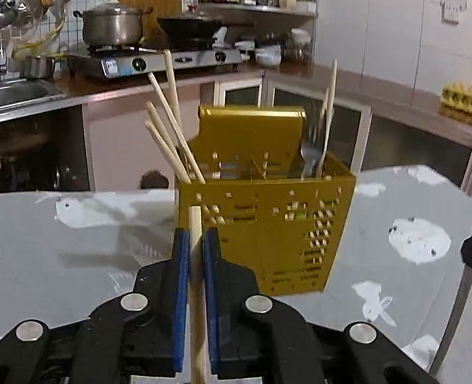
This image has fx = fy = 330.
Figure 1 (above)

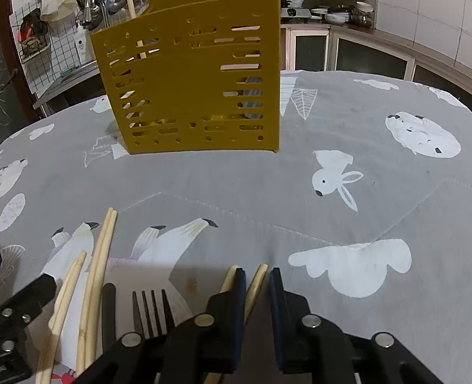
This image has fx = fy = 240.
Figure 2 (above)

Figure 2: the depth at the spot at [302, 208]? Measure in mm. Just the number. 155
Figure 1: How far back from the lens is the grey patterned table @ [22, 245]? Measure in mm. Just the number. 325
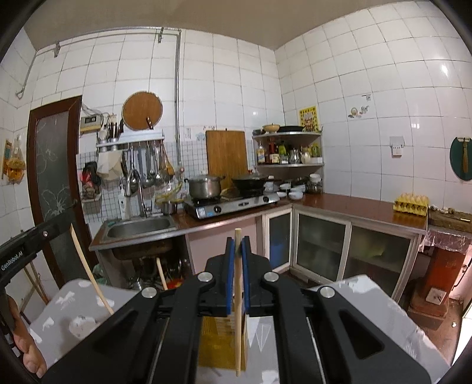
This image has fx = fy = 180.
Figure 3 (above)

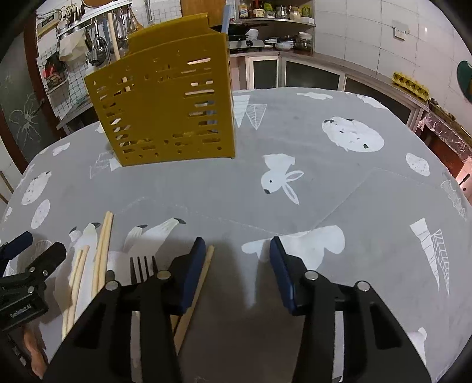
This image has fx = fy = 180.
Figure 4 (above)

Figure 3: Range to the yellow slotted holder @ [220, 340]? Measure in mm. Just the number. 210
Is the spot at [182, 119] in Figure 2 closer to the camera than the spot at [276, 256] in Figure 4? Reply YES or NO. NO.
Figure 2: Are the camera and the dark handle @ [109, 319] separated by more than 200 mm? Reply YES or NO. NO.
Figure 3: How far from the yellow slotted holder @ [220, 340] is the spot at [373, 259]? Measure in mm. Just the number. 1210
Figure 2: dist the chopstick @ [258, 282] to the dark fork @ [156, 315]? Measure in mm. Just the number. 59
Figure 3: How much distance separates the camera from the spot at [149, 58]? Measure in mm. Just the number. 1229
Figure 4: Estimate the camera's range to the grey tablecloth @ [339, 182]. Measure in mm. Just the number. 159
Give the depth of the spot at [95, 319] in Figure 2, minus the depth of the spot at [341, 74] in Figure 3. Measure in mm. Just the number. -1204
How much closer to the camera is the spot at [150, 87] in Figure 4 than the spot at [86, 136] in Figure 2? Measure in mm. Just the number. 140
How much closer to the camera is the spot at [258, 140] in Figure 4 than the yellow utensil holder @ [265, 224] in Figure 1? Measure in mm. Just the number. 67
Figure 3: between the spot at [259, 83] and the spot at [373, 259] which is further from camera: spot at [259, 83]
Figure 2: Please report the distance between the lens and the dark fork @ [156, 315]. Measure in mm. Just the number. 113
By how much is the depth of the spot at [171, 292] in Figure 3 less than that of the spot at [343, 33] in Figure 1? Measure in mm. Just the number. 1663
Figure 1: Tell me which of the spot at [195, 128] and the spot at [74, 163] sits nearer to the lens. spot at [74, 163]
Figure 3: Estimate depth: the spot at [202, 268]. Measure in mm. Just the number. 1152
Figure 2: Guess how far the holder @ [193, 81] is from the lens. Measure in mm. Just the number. 171
